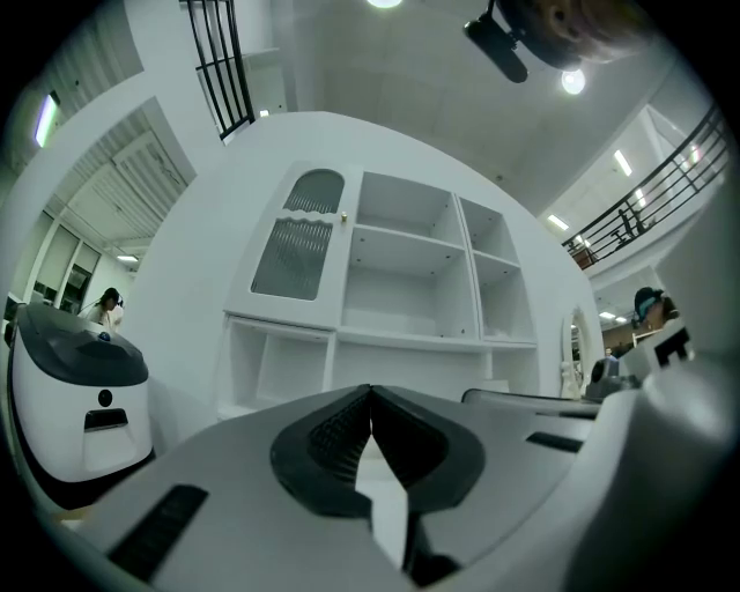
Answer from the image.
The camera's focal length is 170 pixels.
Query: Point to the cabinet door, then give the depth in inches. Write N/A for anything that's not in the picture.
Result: x=298, y=238, 18.4 in
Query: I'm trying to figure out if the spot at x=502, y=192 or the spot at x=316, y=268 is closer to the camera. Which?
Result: The spot at x=316, y=268 is closer to the camera.
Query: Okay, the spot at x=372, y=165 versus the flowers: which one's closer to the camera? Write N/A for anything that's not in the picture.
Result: N/A
